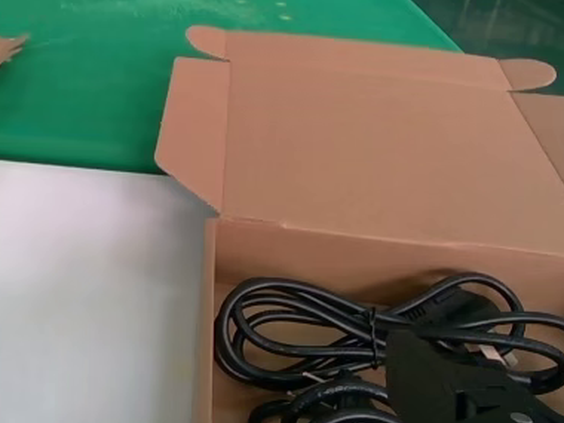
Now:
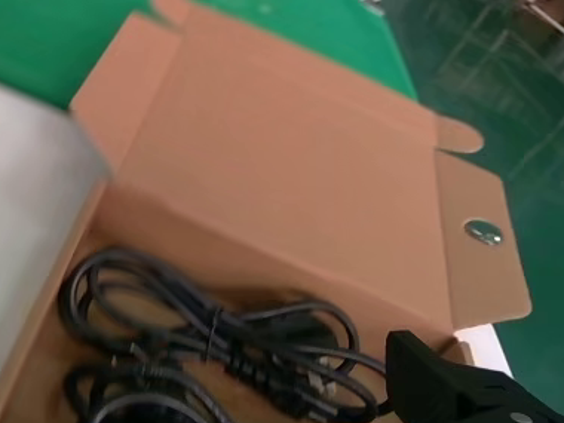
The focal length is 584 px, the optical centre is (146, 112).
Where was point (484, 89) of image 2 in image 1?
[510, 28]
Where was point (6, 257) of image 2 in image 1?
[143, 325]
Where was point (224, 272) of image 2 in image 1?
[358, 274]
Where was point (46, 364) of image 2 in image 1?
[224, 417]
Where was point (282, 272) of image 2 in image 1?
[416, 256]
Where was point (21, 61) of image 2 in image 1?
[84, 137]
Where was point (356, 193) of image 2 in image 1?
[455, 158]
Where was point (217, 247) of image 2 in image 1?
[343, 251]
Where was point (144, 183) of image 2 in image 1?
[252, 211]
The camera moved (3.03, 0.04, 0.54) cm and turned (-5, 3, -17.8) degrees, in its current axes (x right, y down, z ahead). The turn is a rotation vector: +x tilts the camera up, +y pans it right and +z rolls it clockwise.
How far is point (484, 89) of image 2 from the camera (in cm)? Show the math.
Same point in image 1: (510, 28)
Lens distortion: small
With the camera's turn undone = (510, 28) rotated by (5, -3, 17.8) degrees = (487, 88)
Shift in x = 487 − 484 = 3 px, too small to triangulate
Depth by eye ≈ 341.2 cm
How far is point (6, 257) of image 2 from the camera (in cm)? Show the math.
Same point in image 1: (143, 325)
Lens distortion: small
With the camera's turn undone = (143, 325) rotated by (5, -3, 17.8) degrees = (57, 255)
Shift in x = 57 − 6 = 51 px
Pixels from centre = 57 − 146 = -89 px
Depth = (focal length × move right − pixels from centre × move ahead) / shift = (584 × 3.03 − (-89) × 0.54) / 51 = (1769.52 − (-48.06)) / 51 = 1817.58 / 51 = 35.6 cm
